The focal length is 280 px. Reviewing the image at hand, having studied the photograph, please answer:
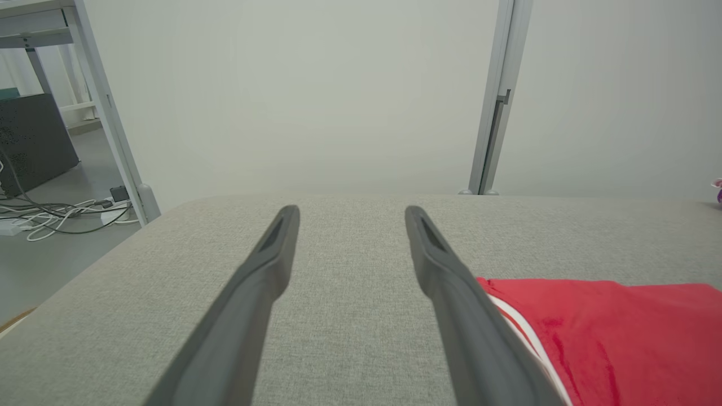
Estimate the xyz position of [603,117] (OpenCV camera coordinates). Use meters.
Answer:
(0.590, -0.184, 0.654)

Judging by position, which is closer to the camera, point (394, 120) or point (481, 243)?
point (481, 243)

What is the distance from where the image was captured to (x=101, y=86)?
2.482ft

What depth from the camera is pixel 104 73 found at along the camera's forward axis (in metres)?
0.735

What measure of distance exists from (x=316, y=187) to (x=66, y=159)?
5.925 ft

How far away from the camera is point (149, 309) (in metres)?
0.254

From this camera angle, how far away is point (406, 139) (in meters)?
0.724

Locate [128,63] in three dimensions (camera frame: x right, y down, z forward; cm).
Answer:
(-62.1, -34.6, 71.3)

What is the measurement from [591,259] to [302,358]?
0.313 m

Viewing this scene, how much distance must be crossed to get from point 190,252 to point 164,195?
0.711 meters

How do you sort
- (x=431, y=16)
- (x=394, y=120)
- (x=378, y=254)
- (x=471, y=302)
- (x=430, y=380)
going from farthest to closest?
(x=394, y=120) > (x=431, y=16) > (x=378, y=254) > (x=430, y=380) > (x=471, y=302)

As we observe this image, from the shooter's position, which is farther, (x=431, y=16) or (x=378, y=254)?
(x=431, y=16)

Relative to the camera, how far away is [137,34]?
2.220 feet

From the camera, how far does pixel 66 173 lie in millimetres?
1687

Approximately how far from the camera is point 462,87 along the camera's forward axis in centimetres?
65.7

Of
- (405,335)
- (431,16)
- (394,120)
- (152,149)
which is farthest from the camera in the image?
(152,149)

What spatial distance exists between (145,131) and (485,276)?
37.87 inches

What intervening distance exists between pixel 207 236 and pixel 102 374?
189 mm

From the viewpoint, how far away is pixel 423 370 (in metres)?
0.196

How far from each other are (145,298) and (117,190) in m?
1.335

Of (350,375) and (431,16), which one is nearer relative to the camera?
(350,375)

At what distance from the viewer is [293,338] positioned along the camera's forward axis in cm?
22.2

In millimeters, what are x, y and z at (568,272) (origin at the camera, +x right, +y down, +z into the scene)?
(212, 82, 275)
